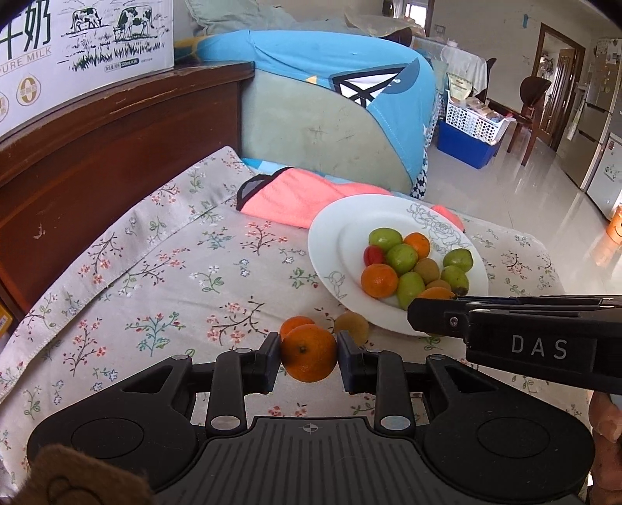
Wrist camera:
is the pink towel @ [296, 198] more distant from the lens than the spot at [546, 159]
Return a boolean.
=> false
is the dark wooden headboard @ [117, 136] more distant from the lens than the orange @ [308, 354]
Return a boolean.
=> true
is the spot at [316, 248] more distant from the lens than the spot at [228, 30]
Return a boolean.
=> false
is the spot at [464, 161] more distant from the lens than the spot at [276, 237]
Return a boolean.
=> true
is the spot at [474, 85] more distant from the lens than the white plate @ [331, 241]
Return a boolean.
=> true
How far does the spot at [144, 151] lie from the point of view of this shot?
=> 282 mm
